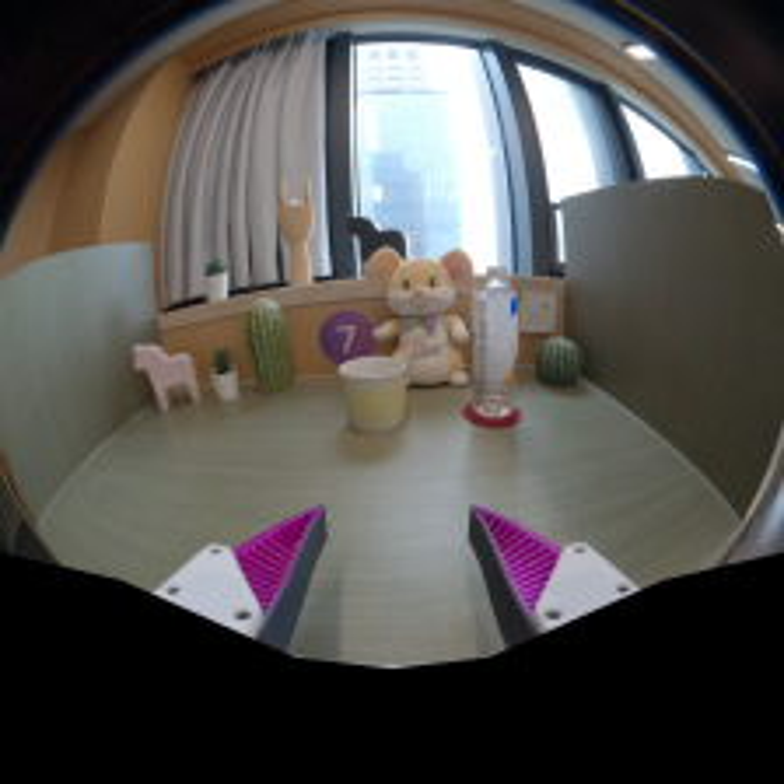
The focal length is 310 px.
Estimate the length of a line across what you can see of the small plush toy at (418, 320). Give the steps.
Actual span: about 22.0 cm
Endpoints: (418, 260), (418, 383)
Apparent span = 383 - 260 = 123 px
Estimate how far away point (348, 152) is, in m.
0.875
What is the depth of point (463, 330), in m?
0.535
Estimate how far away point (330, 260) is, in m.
1.029
